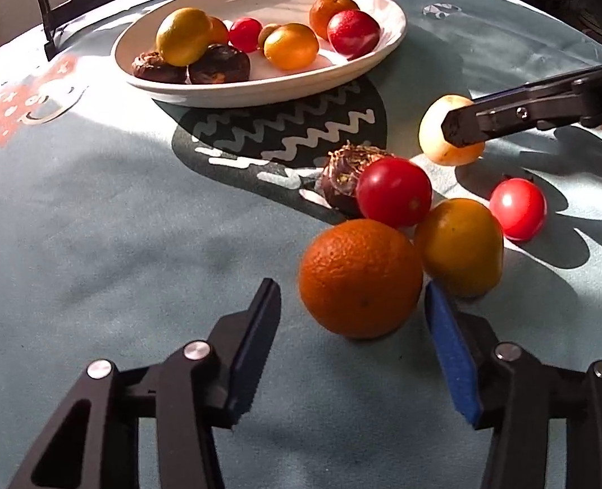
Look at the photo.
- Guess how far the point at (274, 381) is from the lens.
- It's about 12.8 centimetres away.
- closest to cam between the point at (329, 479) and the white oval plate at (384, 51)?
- Looks like the point at (329, 479).
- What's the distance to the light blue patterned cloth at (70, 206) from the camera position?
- The light blue patterned cloth at (70, 206) sits about 17.9 centimetres away.
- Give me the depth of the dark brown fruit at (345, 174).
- The dark brown fruit at (345, 174) sits about 16.0 centimetres away.
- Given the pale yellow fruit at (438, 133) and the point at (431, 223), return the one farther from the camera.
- My answer is the pale yellow fruit at (438, 133).
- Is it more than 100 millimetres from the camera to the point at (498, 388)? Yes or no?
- no
